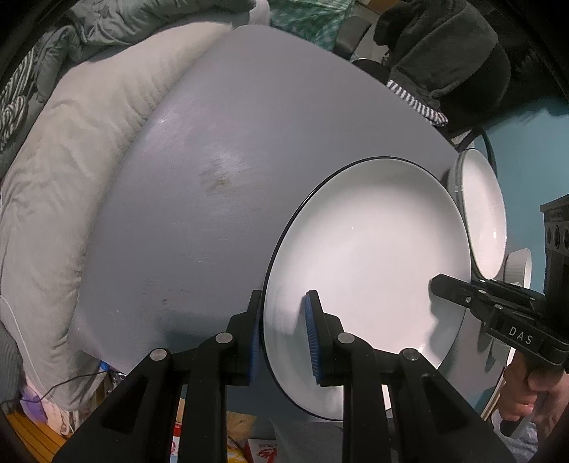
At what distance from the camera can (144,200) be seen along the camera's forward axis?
13.4 centimetres

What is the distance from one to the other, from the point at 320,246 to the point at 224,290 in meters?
0.07

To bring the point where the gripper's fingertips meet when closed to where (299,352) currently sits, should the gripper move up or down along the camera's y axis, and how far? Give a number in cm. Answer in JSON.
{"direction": "down", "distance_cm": 2.6}

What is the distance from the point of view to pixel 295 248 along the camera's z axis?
106 millimetres

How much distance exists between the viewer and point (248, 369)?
0.07 metres

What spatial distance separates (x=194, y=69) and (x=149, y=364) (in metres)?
0.22

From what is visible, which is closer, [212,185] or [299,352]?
[299,352]

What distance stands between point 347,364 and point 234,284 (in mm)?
102

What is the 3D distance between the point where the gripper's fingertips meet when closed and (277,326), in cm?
3.0

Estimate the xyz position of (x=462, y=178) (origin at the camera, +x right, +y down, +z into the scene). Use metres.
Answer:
(0.186, -0.064, 0.164)

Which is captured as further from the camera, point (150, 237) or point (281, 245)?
point (150, 237)

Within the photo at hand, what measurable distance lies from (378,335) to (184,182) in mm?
179

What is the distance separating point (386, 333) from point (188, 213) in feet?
0.55

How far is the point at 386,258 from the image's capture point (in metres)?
0.14

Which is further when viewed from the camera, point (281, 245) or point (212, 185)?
point (212, 185)

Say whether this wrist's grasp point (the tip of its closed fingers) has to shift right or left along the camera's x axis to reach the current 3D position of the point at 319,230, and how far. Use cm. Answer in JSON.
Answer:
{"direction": "right", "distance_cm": 1.9}

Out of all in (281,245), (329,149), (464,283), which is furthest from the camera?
(329,149)

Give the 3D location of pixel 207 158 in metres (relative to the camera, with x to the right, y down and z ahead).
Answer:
(-0.056, -0.060, 0.148)

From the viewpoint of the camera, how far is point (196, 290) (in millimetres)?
142

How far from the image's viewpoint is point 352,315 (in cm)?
13.2

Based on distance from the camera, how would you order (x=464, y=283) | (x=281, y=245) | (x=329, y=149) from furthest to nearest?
(x=329, y=149), (x=464, y=283), (x=281, y=245)

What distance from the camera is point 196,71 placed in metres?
0.15

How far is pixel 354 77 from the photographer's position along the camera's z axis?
0.19 metres

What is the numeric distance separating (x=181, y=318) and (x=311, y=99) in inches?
8.45

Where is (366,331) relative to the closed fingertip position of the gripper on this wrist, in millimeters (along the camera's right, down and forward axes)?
(58, 28, 5)

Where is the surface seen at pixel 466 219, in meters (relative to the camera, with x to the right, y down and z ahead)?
(0.180, -0.020, 0.160)

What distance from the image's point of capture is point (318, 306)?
0.10 m
